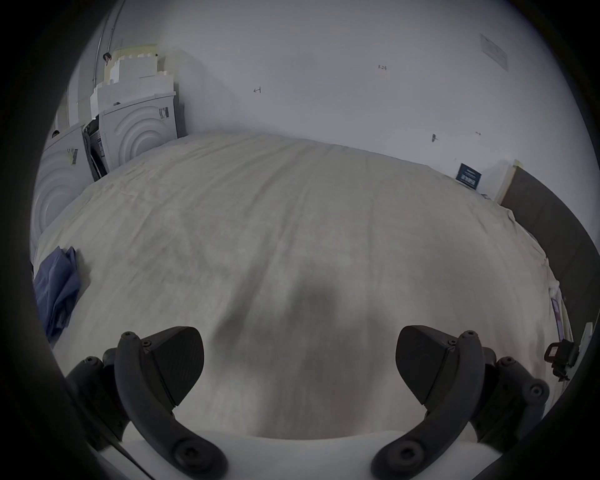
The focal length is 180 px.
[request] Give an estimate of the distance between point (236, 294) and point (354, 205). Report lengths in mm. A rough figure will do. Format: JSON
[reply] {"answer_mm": 248}
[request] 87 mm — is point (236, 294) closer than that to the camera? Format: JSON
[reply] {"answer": false}
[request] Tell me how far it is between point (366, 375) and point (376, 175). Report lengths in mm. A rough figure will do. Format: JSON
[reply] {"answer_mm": 480}
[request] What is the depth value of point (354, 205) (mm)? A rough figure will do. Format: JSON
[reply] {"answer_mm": 310}
